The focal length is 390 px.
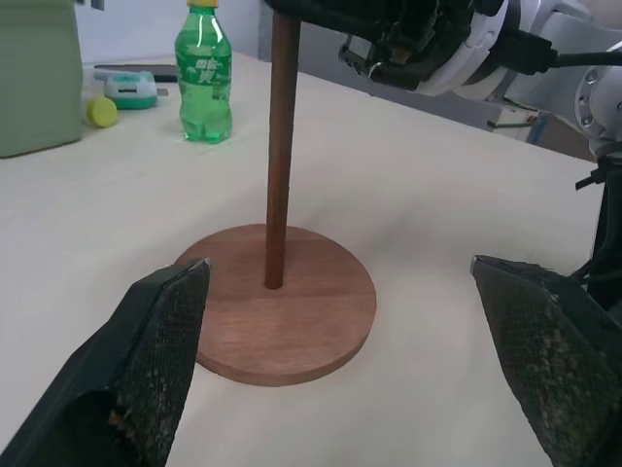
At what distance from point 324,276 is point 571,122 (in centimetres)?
17.8

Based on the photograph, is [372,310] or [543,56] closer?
[543,56]

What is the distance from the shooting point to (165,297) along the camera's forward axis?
7.3cm

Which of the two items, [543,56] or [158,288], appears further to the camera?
[543,56]

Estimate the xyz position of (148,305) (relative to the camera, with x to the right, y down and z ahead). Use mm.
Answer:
(-30, 13, 69)

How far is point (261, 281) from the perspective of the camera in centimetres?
25.9

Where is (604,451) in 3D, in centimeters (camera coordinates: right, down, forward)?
(4.7, 3.5, 6.0)

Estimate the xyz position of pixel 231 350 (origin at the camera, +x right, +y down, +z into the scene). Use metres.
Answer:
(-0.044, 0.065, 0.214)

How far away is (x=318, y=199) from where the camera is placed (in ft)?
1.235

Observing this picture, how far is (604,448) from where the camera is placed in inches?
2.37

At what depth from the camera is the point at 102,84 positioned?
55.4cm

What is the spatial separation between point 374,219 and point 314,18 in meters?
0.234

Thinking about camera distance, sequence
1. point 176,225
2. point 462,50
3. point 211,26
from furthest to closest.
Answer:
point 211,26
point 176,225
point 462,50

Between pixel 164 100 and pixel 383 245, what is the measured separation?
16.20 inches

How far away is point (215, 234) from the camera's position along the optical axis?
0.963ft

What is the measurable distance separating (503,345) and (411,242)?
9.94 inches

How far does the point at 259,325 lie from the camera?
0.752 feet

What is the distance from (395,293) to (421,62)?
0.162 metres

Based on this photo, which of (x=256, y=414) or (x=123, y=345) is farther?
(x=256, y=414)

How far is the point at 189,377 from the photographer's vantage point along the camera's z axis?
0.272 feet

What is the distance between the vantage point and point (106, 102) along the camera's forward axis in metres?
0.446

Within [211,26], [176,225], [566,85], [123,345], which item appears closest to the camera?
[123,345]

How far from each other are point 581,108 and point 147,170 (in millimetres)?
362
